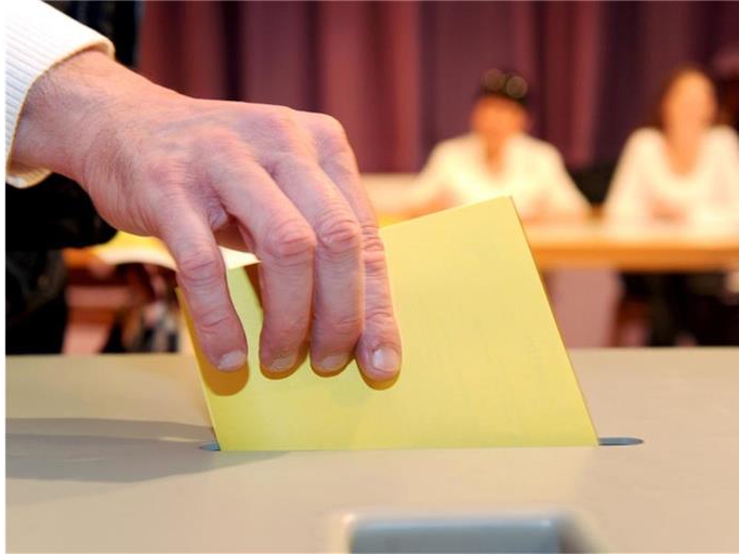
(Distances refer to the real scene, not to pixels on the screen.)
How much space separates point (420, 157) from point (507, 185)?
1.08m

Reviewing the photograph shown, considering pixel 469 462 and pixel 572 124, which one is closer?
pixel 469 462

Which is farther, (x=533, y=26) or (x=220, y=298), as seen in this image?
(x=533, y=26)

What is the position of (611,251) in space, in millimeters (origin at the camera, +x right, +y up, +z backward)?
(706, 74, -3092)

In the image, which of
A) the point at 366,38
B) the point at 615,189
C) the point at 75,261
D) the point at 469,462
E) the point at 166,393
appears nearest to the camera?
the point at 469,462

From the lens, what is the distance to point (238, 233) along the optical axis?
0.67 metres

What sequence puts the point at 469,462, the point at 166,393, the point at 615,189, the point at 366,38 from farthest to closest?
the point at 366,38
the point at 615,189
the point at 166,393
the point at 469,462

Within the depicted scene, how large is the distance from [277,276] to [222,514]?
14cm

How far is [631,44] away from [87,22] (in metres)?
4.73

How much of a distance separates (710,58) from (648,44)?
333mm

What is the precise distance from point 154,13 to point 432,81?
144 cm

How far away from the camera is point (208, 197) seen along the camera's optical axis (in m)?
0.59

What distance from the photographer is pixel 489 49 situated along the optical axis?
17.7ft

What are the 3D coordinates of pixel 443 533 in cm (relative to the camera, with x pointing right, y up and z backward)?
(3, -11, -47)

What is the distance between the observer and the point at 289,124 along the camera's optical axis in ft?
2.00

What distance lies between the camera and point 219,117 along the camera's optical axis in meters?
0.61

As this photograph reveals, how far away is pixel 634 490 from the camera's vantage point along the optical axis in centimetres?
52

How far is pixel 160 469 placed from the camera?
0.57m

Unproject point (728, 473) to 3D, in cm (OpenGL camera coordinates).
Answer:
(19, -10, -55)

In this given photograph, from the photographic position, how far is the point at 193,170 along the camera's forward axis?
589mm

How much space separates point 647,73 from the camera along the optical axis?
5.42 m

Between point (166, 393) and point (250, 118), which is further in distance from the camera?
point (166, 393)

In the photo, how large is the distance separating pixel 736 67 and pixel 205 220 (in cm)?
504
